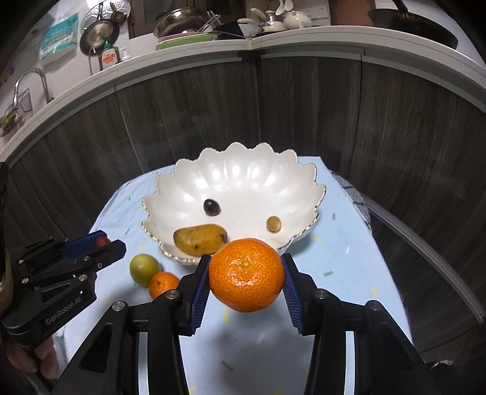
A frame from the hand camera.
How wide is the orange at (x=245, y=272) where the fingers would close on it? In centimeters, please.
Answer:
Around 4 centimeters
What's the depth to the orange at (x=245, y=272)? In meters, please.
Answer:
Around 0.09 meters
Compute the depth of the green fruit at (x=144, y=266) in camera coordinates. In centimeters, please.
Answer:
Around 22 centimeters
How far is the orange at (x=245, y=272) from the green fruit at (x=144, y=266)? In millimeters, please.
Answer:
Around 192 millimeters
